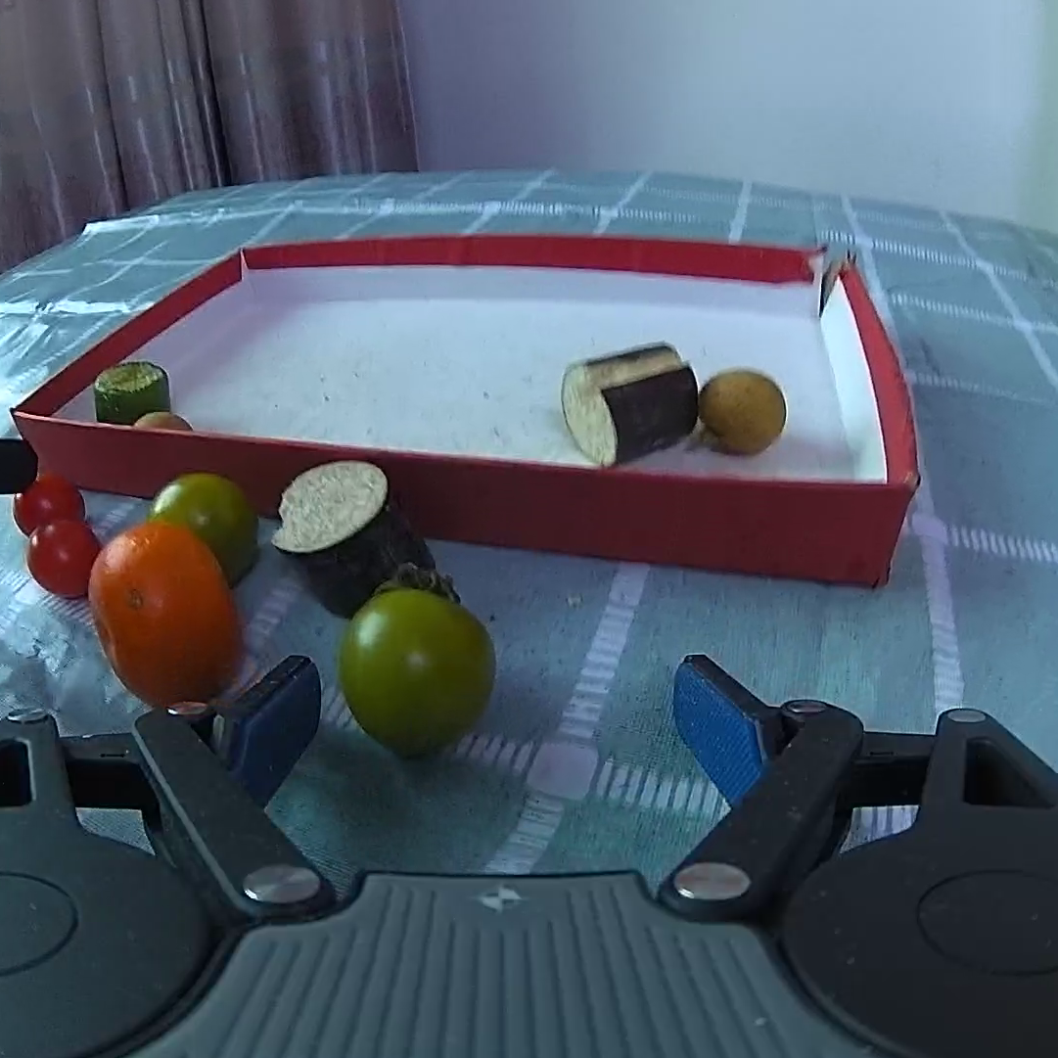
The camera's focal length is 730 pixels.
[request] With the gripper opened to 0.08 m, will the large green tomato at 416,661 fit between the fingers?
(A) Yes
(B) No
[reply] A
[request] For my depth test, please say which of the red cherry tomato at 63,550 and the large green tomato at 416,661 is the farther object.
(A) the large green tomato
(B) the red cherry tomato
[reply] B
[request] How far are the red cherry tomato at 63,550 and the large green tomato at 416,661 from each other?
(A) 0.46 m
(B) 0.25 m
(C) 0.13 m
[reply] C
